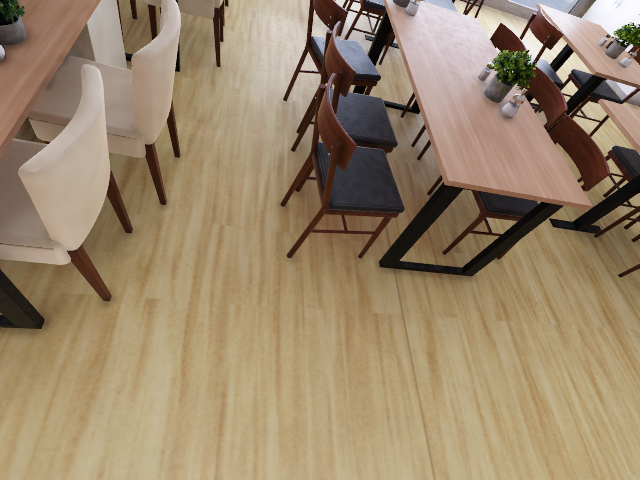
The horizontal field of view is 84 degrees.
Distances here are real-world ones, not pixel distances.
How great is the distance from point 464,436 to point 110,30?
2661 millimetres

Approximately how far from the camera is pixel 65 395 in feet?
4.296

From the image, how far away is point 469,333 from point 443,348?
8.23 inches

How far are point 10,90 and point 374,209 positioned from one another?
4.336 ft

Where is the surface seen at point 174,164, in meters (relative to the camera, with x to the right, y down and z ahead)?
(-0.830, -0.431, 2.041)

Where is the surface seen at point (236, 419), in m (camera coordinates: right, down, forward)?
(-0.331, 0.713, 1.420)

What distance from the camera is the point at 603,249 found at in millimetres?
2744

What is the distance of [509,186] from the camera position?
4.879 ft

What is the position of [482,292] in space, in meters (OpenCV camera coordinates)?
(0.979, 0.316, 2.155)

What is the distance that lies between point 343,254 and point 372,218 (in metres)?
0.365

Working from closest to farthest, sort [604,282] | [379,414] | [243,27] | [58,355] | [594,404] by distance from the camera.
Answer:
1. [58,355]
2. [379,414]
3. [594,404]
4. [604,282]
5. [243,27]

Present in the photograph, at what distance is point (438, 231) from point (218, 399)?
1645 millimetres

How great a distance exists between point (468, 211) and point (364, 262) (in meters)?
1.008

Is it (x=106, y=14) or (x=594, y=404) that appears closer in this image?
(x=106, y=14)

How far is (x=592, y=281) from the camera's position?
2.498 meters

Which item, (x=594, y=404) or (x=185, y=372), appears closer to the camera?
(x=185, y=372)

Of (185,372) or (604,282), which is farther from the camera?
(604,282)

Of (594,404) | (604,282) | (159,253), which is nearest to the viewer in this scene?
(159,253)

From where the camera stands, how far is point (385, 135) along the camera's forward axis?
1.943 metres

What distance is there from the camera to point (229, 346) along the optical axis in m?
1.568

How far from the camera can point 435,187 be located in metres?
2.452

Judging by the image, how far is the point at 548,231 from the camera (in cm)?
267.6

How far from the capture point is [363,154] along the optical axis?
5.904 feet
